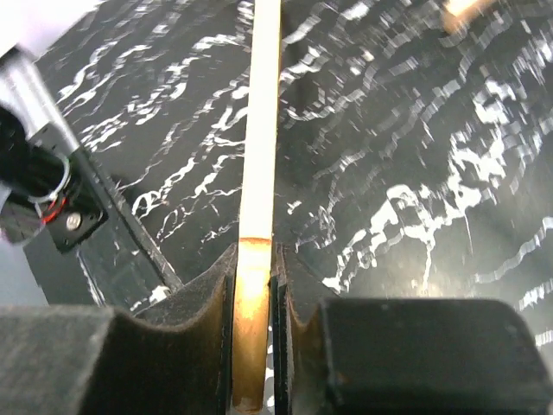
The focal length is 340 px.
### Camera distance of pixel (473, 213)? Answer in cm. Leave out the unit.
28.1

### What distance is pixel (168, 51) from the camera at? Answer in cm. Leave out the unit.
45.8

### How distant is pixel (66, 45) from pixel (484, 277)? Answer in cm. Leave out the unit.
64.9

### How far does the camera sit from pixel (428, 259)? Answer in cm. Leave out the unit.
27.9

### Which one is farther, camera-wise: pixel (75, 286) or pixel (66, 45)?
pixel (66, 45)

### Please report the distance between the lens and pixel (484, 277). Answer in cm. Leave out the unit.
26.3

